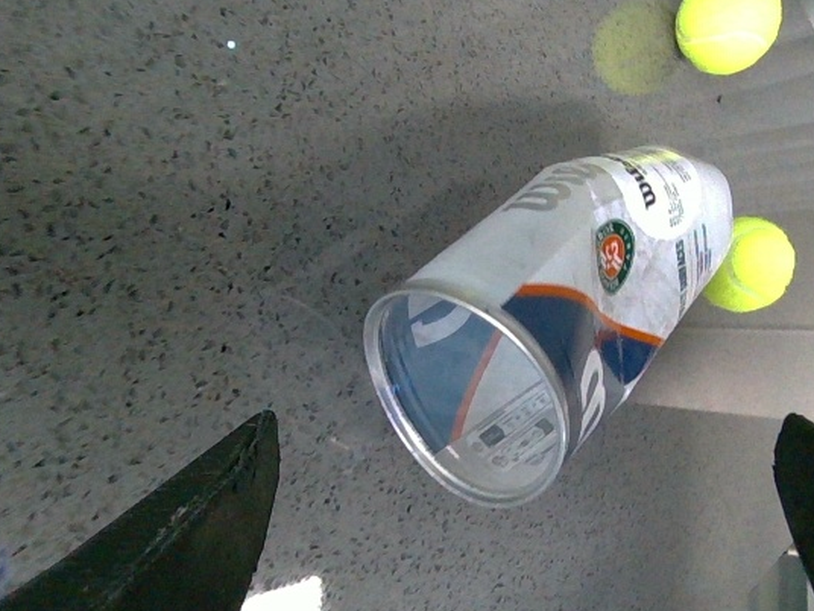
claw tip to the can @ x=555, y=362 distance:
0.066 m
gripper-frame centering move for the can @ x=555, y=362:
right by 0.016 m and down by 0.025 m
